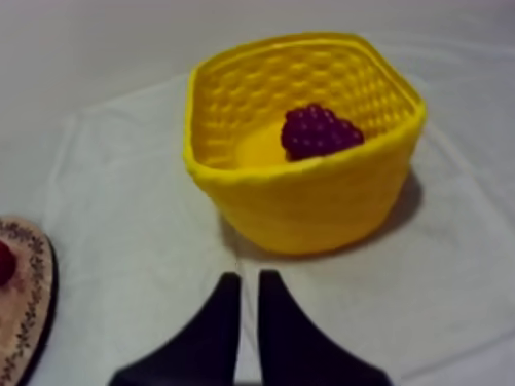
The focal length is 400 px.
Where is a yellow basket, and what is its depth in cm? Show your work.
Pixel: (306, 205)
Edge pixels: (185, 143), (414, 143)
Size in pixels = 414 - 185 = 229 px
True size ≈ 16.2 cm
Depth = focal length * true size / size in pixels = 400 * 16.2 / 229 = 28.3 cm
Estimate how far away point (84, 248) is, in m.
0.385
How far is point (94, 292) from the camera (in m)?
0.341
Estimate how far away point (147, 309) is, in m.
0.315
